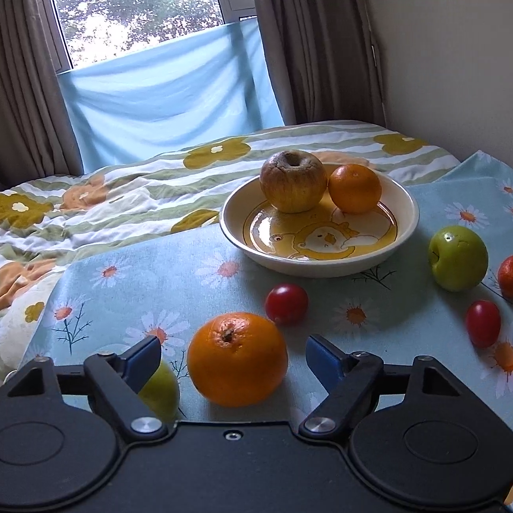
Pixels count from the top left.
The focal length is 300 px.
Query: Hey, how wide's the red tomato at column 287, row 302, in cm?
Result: 3.2 cm
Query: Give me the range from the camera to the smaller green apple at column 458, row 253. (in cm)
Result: 17.4 cm
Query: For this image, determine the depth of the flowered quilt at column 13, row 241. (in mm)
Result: 849 mm
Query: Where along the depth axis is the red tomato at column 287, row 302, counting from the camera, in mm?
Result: 207 mm
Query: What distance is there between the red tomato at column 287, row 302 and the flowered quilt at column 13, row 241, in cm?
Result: 106.8 cm
